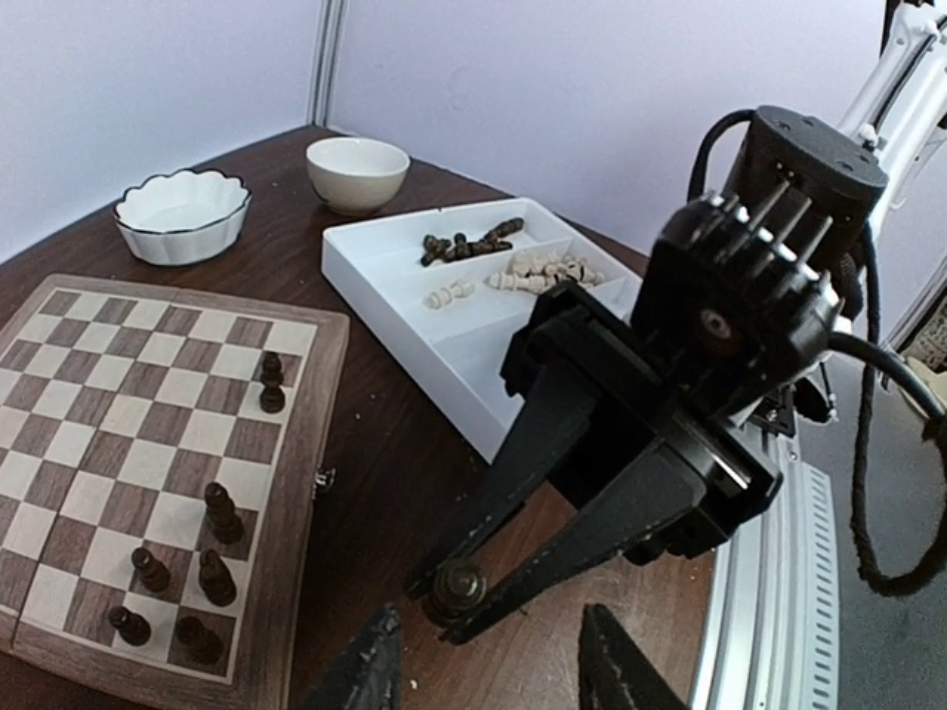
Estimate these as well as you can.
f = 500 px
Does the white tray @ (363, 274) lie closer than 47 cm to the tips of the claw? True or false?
True

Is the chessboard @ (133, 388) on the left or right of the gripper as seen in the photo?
Left

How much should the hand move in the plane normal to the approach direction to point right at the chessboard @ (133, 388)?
Left 23.2 cm; down 3.4 cm

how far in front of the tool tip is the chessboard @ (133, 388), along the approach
17.4 cm

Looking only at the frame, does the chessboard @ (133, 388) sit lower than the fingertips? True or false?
False

